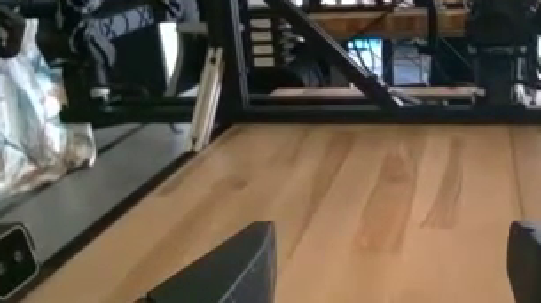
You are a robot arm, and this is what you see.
which one is more distant the point at (378,172) or the point at (222,22)
Use a full sentence. -> Of the point at (378,172) and the point at (222,22), the one farther from the camera is the point at (222,22).
Please tell me the depth of the point at (293,295) as seen from the camera. Give it in cm. Use a full sentence. -> The z-distance from the camera to the point at (293,295) is 41.5 cm.
Work out how far the point at (13,243) is from the camera's viewpoint. Give it in cm. Use a full sentence. -> By my estimate, the point at (13,243) is 46.0 cm from the camera.
How far is the point at (421,197) from where the picture was taken? Give it in cm. Use a full sentence. -> The distance between the lens and the point at (421,197) is 53.9 cm.
